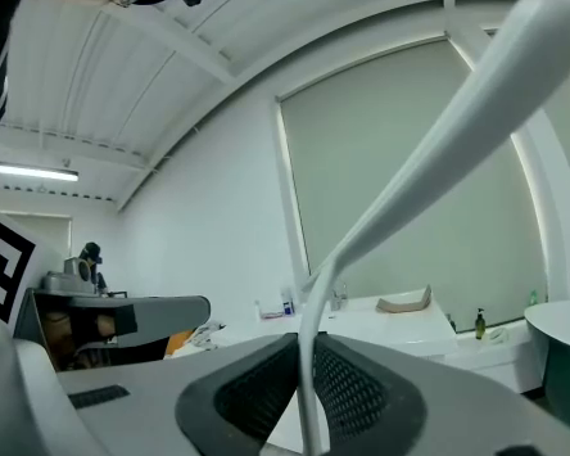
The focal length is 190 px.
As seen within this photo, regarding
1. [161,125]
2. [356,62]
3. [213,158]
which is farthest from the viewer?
[161,125]

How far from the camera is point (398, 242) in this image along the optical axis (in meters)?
1.042

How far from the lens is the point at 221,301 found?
1.554 metres

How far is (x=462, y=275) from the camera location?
82.5cm

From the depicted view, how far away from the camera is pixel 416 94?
100.7cm

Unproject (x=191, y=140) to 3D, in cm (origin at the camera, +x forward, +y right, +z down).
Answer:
(199.2, -105.0, -96.4)

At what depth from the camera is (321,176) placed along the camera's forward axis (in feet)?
4.399

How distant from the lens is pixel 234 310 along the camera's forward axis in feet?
4.825

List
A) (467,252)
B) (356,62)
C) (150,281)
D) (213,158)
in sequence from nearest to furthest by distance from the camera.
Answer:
(467,252)
(356,62)
(213,158)
(150,281)

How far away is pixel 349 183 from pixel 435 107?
2.640 feet

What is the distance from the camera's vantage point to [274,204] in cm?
131.5

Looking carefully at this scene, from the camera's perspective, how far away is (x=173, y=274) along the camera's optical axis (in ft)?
6.579

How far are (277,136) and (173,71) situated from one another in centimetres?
120.1

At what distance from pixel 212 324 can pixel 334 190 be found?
4.995 feet

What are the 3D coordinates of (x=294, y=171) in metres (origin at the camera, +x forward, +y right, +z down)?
(1.461, 0.069, -0.435)

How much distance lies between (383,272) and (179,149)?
2473 mm

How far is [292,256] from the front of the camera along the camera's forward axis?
124.3cm

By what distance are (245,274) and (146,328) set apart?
1.337m

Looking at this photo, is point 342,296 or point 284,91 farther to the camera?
point 284,91

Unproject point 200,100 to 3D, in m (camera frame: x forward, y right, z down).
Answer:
(1.685, -0.858, -1.250)

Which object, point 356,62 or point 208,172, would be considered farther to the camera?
point 208,172

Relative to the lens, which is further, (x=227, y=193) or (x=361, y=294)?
(x=227, y=193)

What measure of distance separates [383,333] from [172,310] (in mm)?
699
